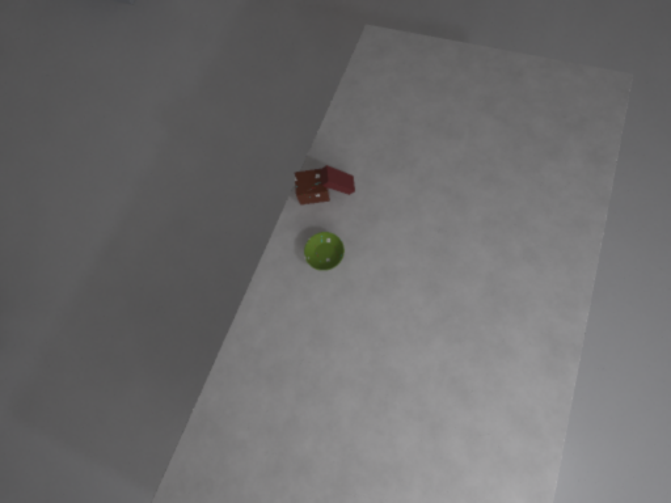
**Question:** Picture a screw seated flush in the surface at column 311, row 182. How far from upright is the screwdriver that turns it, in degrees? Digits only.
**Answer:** 0

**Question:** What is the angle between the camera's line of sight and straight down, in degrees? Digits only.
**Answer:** 19

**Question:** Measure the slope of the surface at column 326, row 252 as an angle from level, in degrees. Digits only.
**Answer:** 1

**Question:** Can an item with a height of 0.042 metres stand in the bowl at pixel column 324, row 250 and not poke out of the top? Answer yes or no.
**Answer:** no

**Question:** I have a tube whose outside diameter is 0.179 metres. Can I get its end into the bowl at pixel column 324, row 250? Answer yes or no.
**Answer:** no

